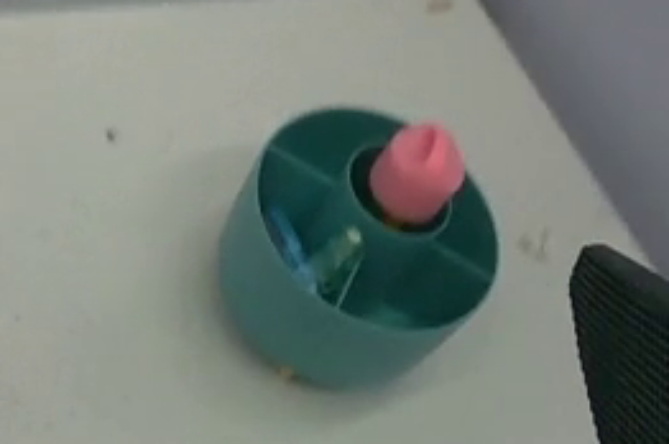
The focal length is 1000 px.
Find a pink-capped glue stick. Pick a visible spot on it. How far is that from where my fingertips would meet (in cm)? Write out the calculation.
Where the fingertips would meet: at (262, 322), depth ≈ 14.8 cm
Pink-capped glue stick: at (417, 174), depth ≈ 50.2 cm
Ahead = object depth − fingertip depth = 50.2 − 14.8 = 35.4 cm
Right of the fingertips ≈ 5.9 cm
Down from the fingertips ≈ -1.6 cm
Total distance = √(ahead² + right² + down²) = √(35.4² + 5.9² + (-1.6)²) = 35.9 cm
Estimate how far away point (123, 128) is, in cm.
64.2
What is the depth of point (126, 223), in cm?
60.1
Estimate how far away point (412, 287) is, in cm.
57.6
